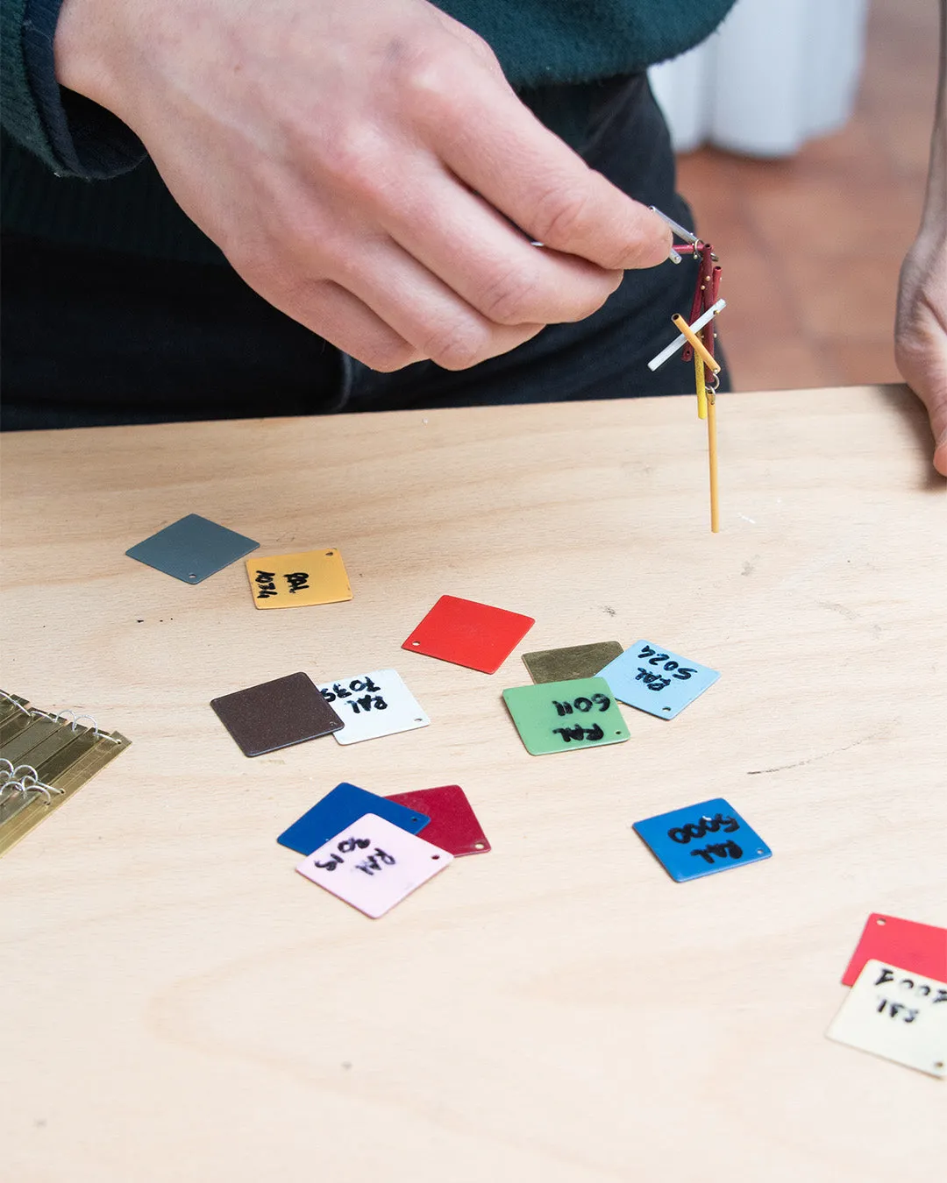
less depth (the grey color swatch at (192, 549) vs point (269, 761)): Point (269, 761).
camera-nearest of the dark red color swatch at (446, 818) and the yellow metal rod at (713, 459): The dark red color swatch.
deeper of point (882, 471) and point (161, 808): Point (882, 471).
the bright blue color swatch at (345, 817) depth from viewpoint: 0.398 metres.
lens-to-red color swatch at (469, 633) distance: 0.451 metres.
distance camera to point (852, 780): 0.406 metres.
